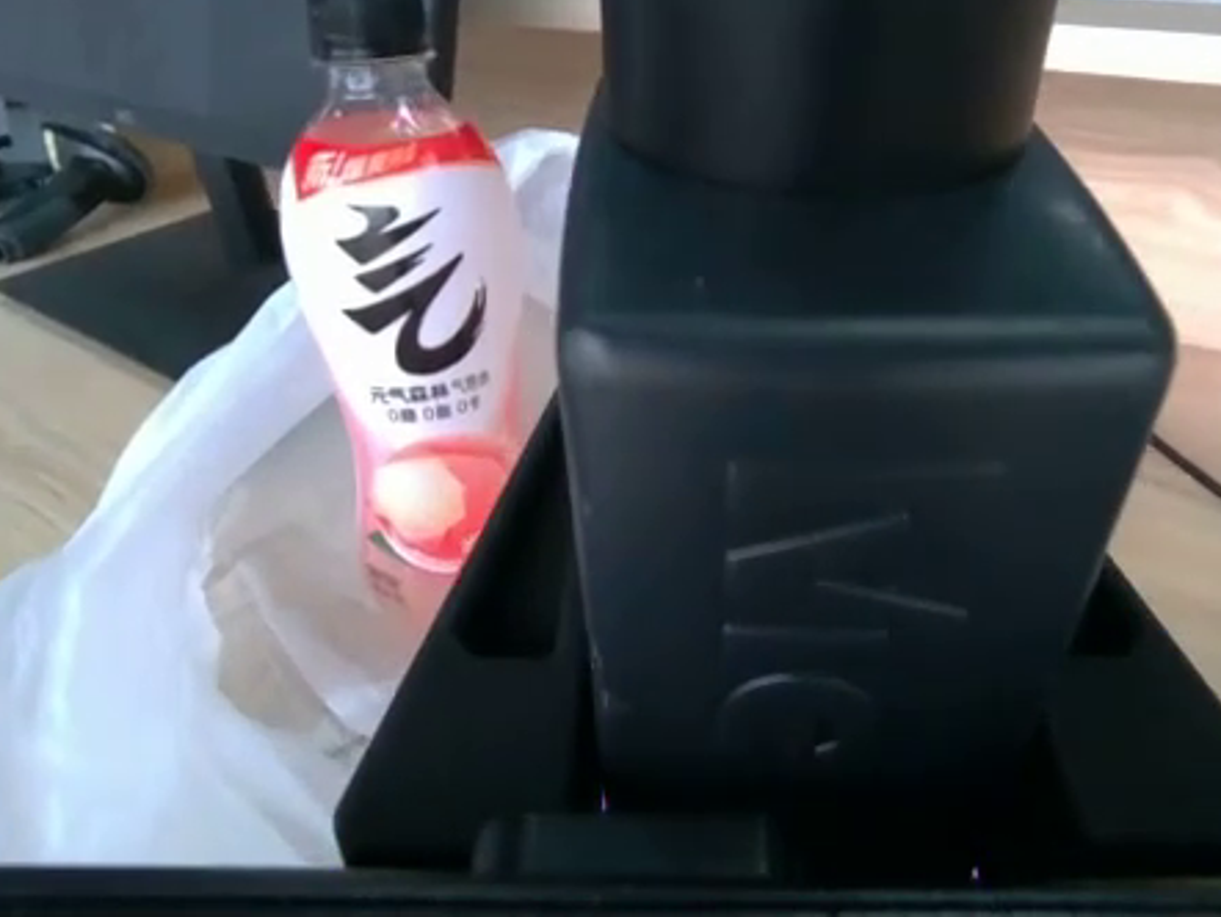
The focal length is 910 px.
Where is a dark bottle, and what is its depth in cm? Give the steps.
Pixel: (866, 341)
Edge pixels: (562, 377), (1167, 377)
Size in pixels = 1167 − 562 = 605 px
True size ≈ 3.3 cm
Distance = focal length × true size ÷ size in pixels = 910 × 3.3 ÷ 605 = 5.0 cm
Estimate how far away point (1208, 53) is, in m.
0.348
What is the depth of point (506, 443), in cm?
28.3
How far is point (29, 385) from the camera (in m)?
0.447
